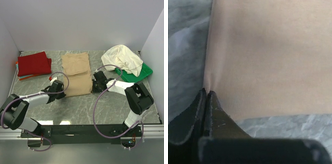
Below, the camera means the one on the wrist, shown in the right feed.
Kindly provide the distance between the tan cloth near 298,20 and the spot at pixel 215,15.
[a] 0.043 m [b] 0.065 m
[b]

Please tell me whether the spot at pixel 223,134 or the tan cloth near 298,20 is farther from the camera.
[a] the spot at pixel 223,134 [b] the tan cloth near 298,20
[b]

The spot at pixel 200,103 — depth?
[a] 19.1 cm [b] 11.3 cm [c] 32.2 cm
[b]

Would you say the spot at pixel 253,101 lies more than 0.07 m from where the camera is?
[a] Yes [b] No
[a]

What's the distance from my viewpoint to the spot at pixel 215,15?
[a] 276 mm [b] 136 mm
[b]

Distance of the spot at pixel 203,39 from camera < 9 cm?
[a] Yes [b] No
[b]

